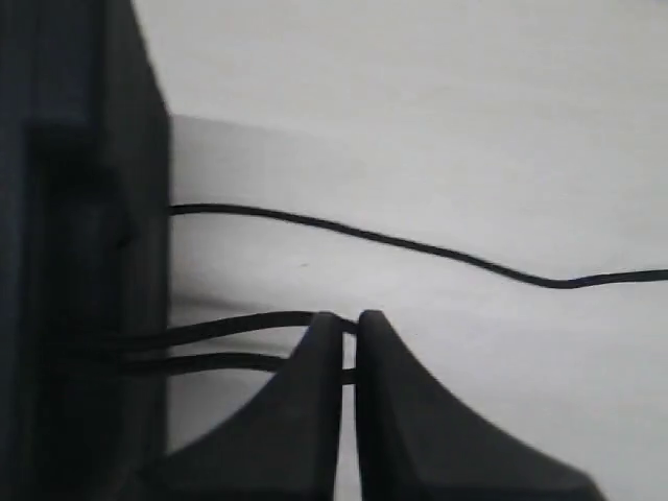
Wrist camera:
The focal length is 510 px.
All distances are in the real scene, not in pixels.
<question>What is the direct line distance between the spot at pixel <477, 138> and the spot at pixel <468, 445>?</question>
<answer>14.8 inches</answer>
<question>How far away does the spot at pixel <257, 184> sit from the point where this was shot?</question>
<answer>15.1 inches</answer>
<question>How far does the camera sit from the spot at pixel <487, 439>?</question>
<answer>2.6 inches</answer>
<question>how far is it the spot at pixel <377, 291> to the spot at pixel <324, 195></question>
<answer>3.2 inches</answer>
<question>Work out how far the spot at pixel <487, 439> is from the spot at pixel <257, 184>.</question>
<answer>13.1 inches</answer>
<question>camera to the spot at pixel <477, 138> distance pls</question>
<answer>16.2 inches</answer>
<question>Are the camera and the spot at pixel <544, 400> separated by more than 20 inches?</question>
<answer>no</answer>
<question>The spot at pixel <377, 291> farther than the spot at pixel <468, 445> by?</question>
<answer>12.5 inches</answer>
